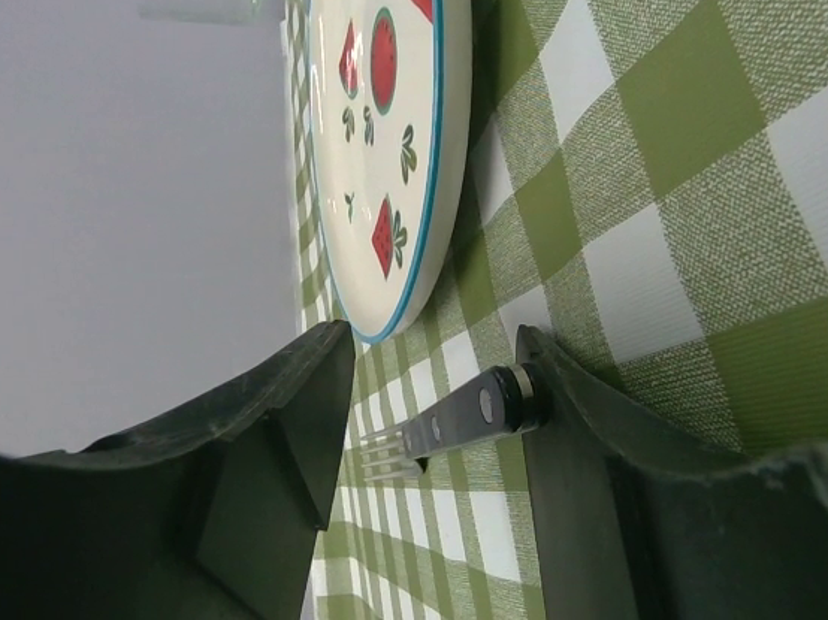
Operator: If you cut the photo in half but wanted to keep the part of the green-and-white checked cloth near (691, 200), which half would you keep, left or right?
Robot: right
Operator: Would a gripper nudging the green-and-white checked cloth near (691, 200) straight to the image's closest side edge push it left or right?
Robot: right
